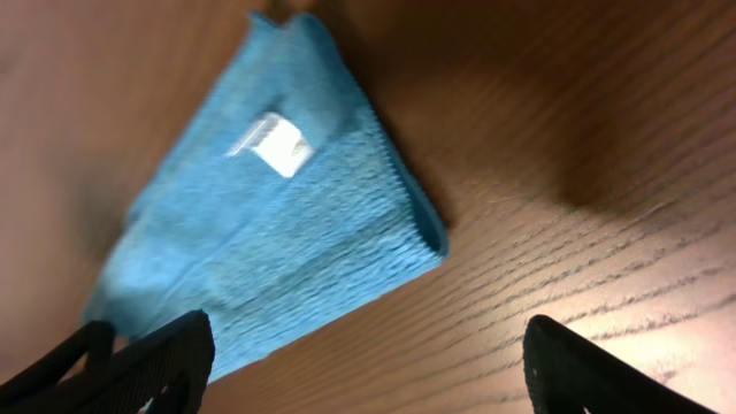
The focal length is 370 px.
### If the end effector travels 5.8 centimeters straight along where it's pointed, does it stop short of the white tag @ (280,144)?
Yep

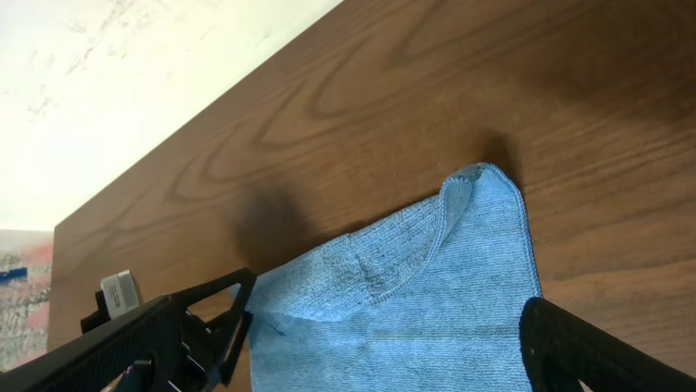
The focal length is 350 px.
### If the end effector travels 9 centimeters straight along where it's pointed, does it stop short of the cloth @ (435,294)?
Yep

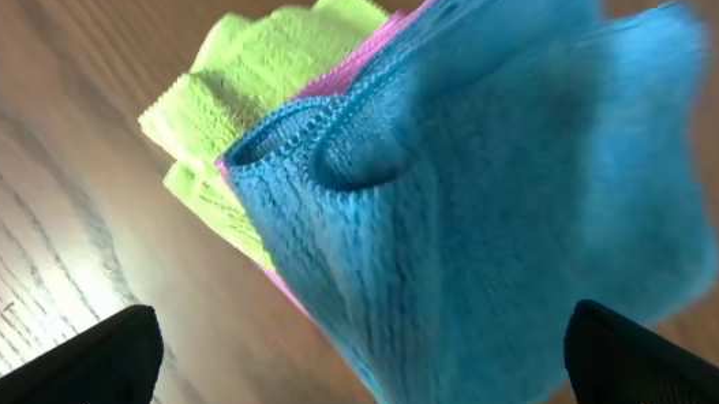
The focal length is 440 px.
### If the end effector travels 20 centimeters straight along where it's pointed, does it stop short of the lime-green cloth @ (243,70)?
Nope

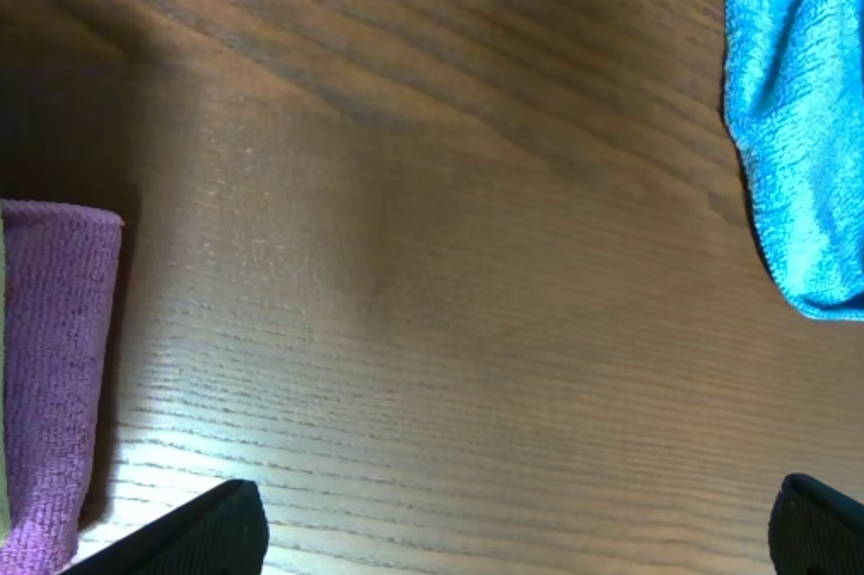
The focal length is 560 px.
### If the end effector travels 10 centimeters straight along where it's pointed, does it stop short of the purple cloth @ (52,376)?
Nope

